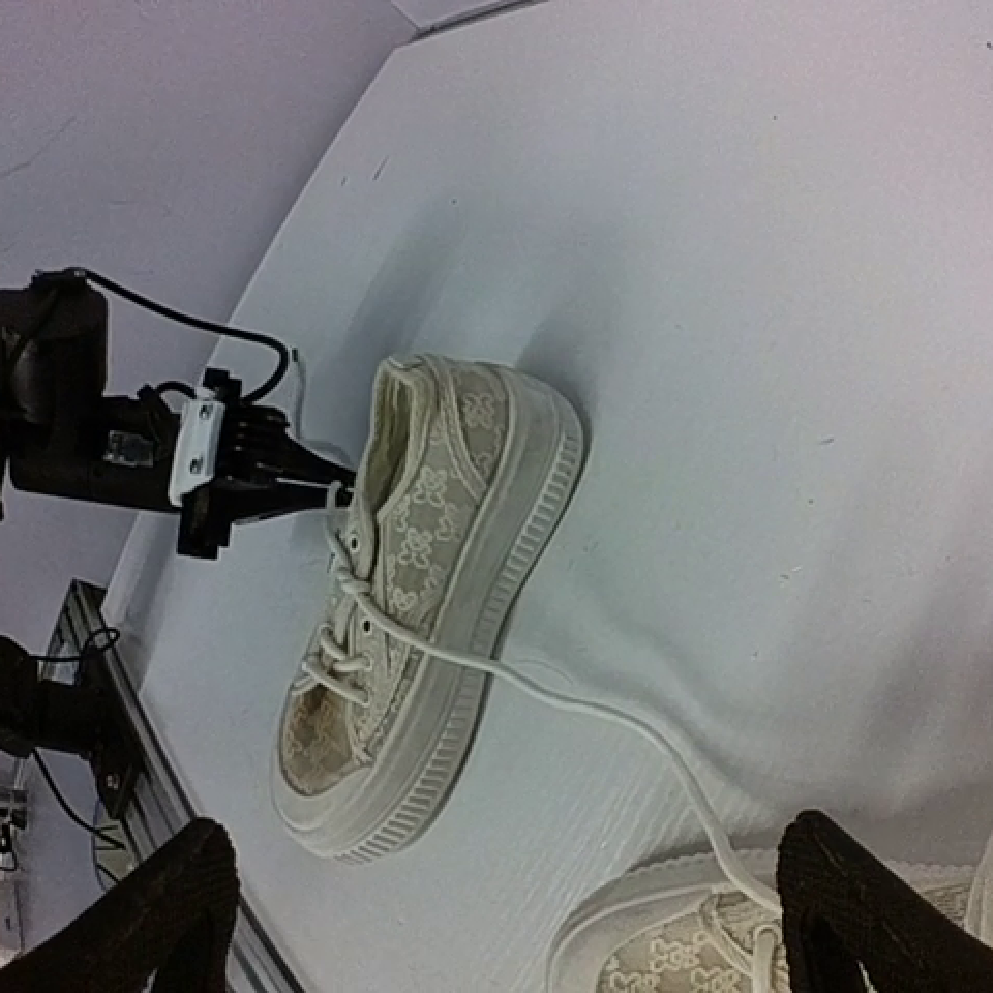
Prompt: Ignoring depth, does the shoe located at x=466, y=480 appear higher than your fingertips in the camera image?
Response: Yes.

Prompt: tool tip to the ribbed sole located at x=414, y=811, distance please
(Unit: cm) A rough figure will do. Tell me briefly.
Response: The ribbed sole located at x=414, y=811 is 23cm away.

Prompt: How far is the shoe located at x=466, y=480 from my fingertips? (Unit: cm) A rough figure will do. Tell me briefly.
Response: 20cm.

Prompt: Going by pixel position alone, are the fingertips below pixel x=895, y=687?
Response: Yes.

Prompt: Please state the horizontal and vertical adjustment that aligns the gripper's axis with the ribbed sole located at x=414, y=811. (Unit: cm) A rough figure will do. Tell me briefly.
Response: It's 4cm left and 17cm down.

